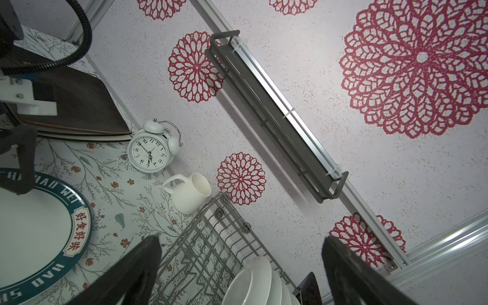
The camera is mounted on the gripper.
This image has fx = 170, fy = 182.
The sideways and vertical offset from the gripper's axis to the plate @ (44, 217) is 308mm left and 119mm down.
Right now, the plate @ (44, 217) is 354mm from the gripper tips.
